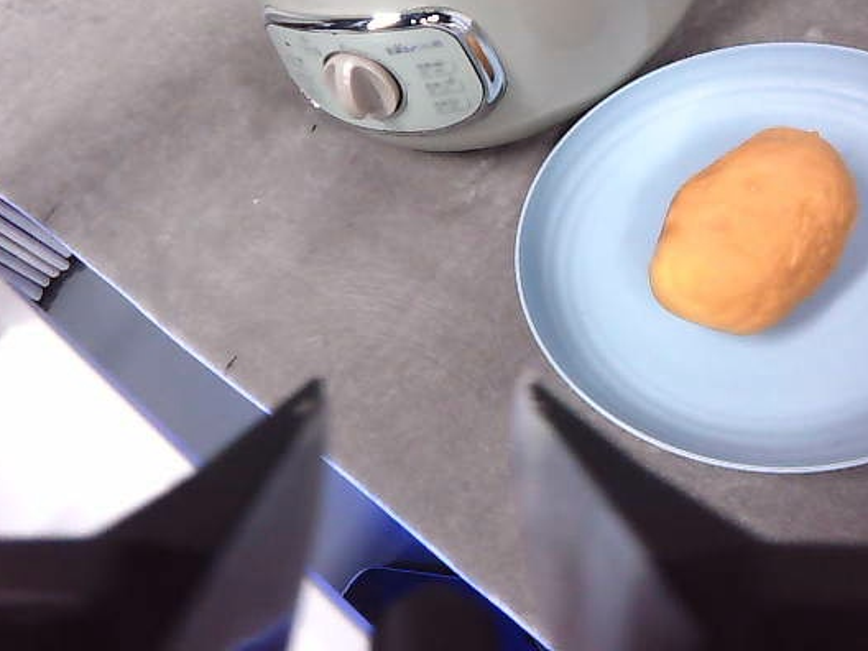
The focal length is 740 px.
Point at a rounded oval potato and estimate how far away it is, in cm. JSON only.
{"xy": [758, 227], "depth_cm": 27.3}
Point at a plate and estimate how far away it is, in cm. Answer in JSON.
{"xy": [831, 388], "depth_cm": 28.7}
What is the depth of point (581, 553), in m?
0.094
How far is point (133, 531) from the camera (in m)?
0.080
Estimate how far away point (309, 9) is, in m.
0.330
